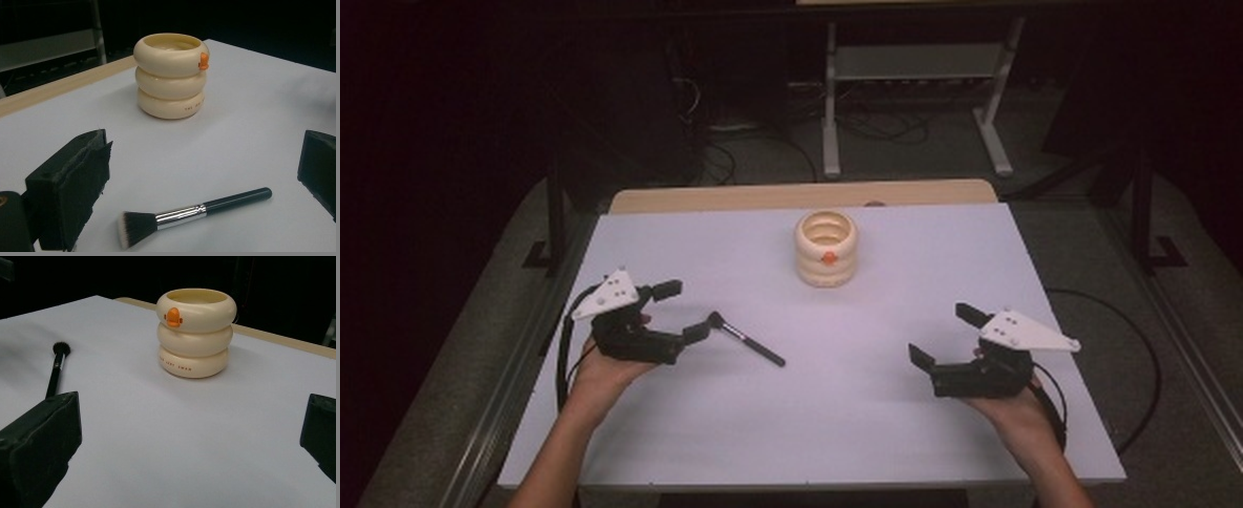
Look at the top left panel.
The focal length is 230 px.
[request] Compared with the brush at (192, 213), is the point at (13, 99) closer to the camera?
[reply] no
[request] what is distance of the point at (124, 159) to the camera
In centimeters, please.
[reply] 26.9 cm
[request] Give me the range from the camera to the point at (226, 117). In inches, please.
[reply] 13.5 in
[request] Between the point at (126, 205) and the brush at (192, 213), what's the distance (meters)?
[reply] 0.064 m
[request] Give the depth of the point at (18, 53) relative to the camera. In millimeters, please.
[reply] 1514 mm
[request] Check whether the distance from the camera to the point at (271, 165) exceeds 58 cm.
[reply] no
